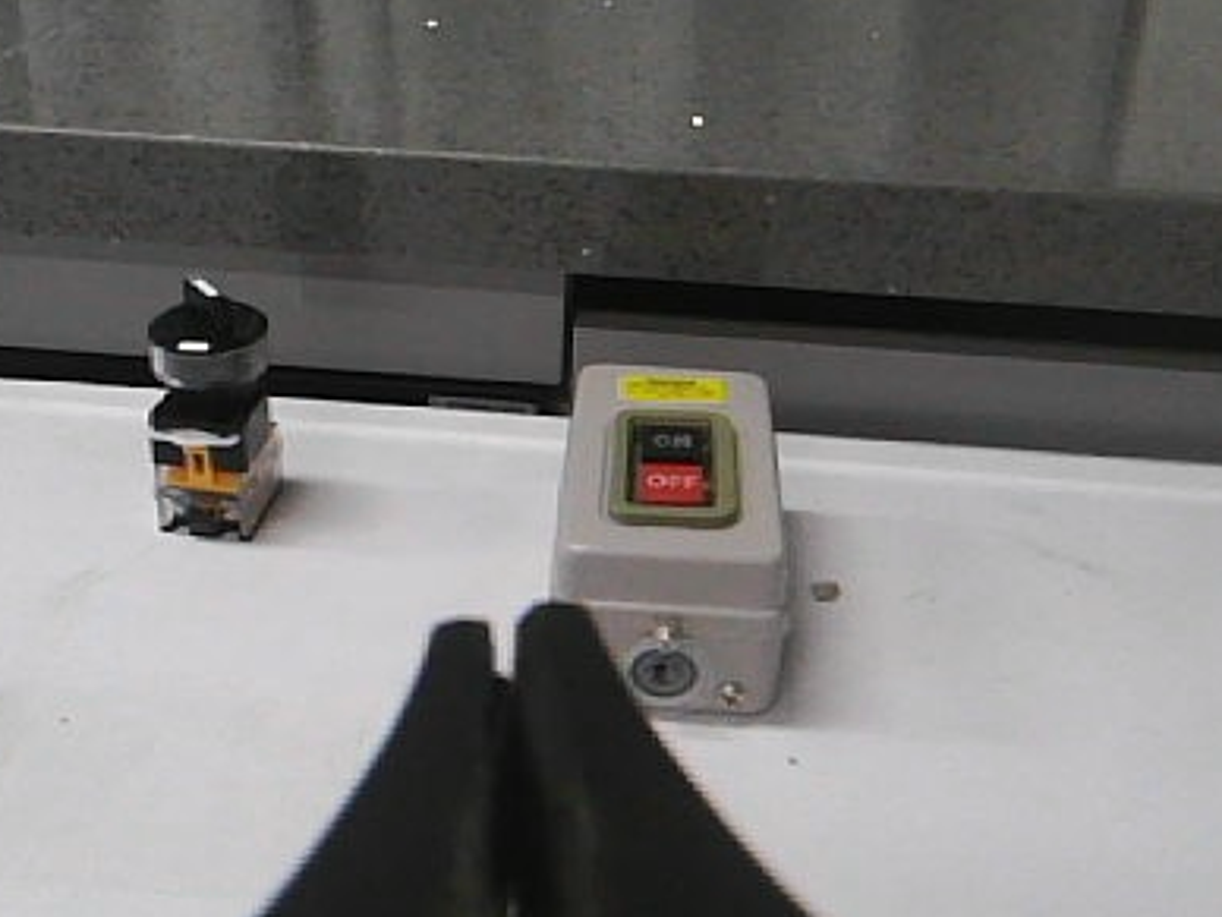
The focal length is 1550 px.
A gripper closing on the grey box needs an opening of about 2 inches.
